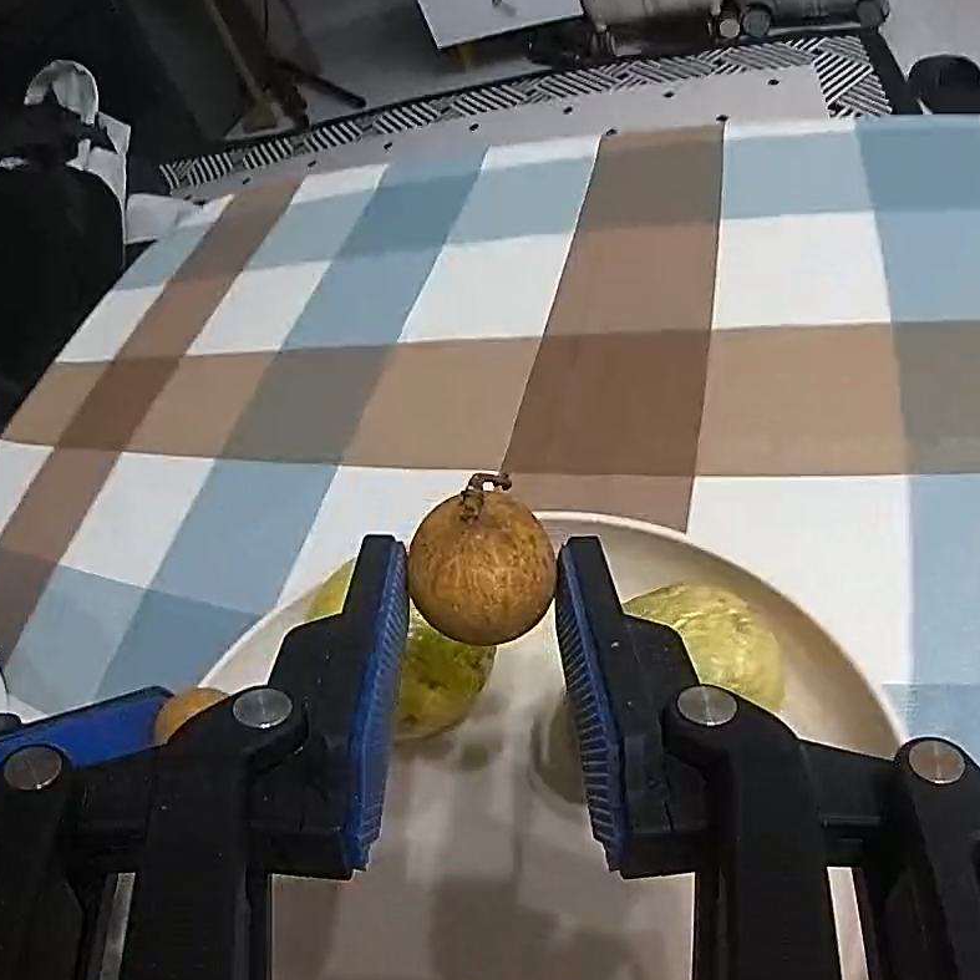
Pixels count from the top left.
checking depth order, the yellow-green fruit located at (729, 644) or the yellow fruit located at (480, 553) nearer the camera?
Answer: It's the yellow fruit.
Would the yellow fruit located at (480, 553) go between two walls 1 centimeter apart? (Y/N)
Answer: N
